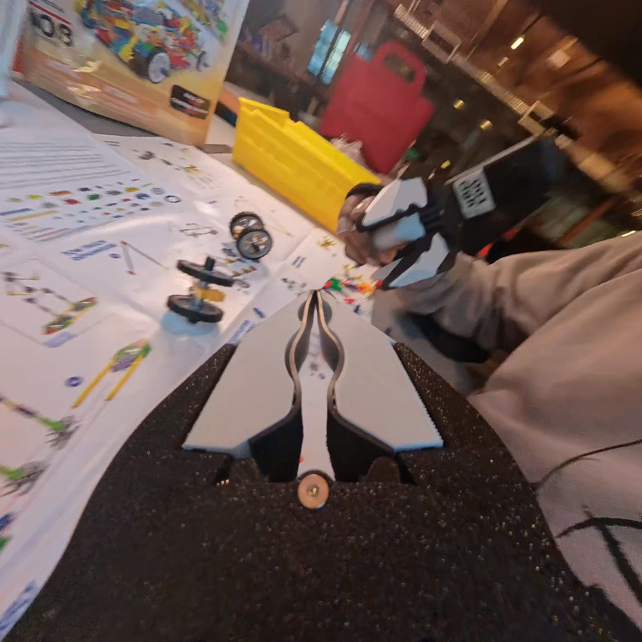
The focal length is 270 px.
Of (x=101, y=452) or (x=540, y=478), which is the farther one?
(x=540, y=478)

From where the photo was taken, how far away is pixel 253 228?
30.8 centimetres

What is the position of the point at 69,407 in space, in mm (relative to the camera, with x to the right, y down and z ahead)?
(-141, 48, 150)

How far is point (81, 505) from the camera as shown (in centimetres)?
12.9

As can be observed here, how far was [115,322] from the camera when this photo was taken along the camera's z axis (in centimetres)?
19.6

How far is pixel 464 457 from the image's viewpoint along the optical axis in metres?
0.062

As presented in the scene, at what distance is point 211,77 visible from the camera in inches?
16.91

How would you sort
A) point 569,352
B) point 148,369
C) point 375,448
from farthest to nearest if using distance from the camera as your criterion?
point 569,352 → point 148,369 → point 375,448

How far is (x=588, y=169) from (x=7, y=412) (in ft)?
23.774

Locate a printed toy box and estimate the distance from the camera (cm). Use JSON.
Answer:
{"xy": [132, 59], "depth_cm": 36.7}

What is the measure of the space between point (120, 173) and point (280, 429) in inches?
15.43

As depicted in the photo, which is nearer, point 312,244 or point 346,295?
point 346,295

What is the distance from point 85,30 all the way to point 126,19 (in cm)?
5.2

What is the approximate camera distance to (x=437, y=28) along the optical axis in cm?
442.1

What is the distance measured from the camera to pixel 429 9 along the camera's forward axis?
4343 mm

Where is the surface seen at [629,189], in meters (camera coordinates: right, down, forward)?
(5.311, -2.271, 4.638)

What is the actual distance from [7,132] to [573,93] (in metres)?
6.940

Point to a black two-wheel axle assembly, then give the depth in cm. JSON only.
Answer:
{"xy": [199, 290], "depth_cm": 21.2}

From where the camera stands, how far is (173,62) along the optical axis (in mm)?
391
